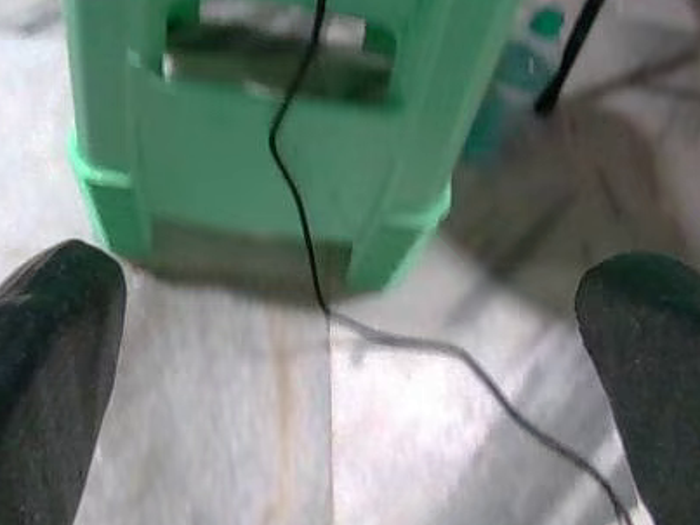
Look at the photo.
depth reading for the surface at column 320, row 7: 408 mm
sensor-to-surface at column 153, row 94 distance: 497 mm
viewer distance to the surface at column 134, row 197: 618 mm
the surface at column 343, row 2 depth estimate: 424 mm
